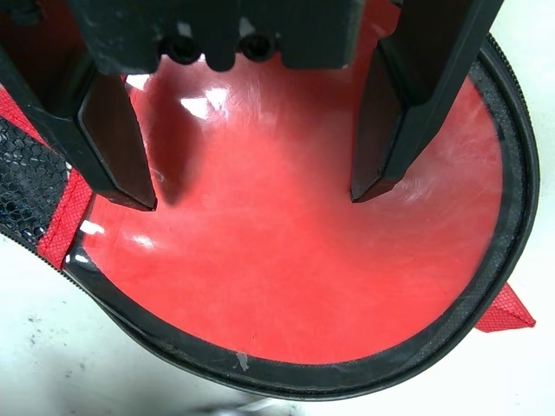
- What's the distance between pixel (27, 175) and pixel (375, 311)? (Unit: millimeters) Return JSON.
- {"estimate_mm": 151}
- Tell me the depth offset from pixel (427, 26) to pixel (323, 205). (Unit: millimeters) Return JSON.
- {"estimate_mm": 54}
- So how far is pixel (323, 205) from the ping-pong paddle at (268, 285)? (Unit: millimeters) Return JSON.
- {"estimate_mm": 40}
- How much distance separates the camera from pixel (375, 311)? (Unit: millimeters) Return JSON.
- {"estimate_mm": 137}
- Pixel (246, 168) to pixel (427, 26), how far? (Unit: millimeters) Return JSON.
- {"estimate_mm": 72}
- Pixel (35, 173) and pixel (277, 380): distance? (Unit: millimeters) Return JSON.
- {"estimate_mm": 136}
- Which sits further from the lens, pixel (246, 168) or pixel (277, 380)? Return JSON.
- {"estimate": "pixel (277, 380)"}
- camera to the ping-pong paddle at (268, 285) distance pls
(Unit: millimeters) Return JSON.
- {"estimate_mm": 139}
